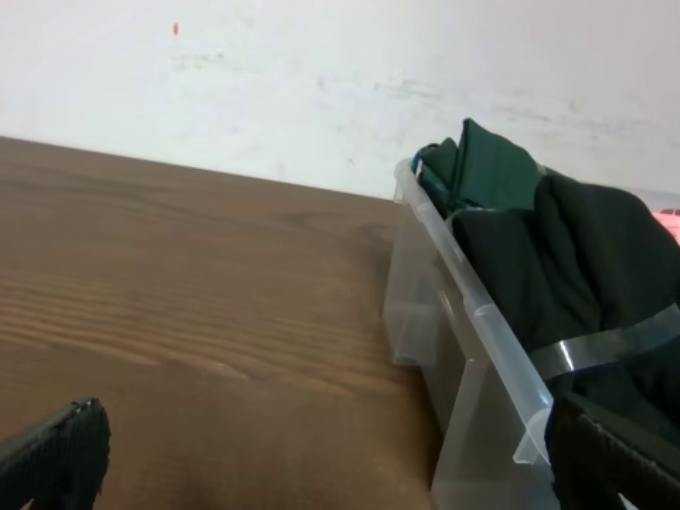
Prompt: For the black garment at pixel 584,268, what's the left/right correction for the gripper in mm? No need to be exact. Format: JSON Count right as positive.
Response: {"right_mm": 115}

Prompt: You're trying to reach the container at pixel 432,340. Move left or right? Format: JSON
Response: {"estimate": "right"}

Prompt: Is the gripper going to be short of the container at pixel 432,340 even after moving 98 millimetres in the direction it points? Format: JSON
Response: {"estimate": true}

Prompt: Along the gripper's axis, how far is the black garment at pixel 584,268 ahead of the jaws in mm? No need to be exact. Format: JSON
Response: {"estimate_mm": 103}

